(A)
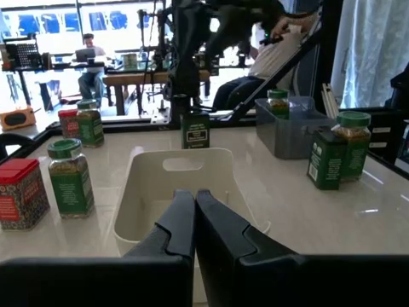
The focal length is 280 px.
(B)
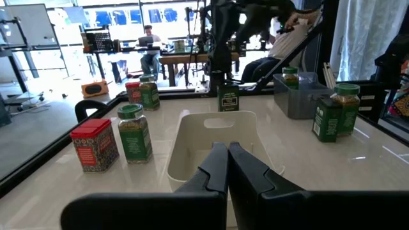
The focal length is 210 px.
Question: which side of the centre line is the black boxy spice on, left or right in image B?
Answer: right

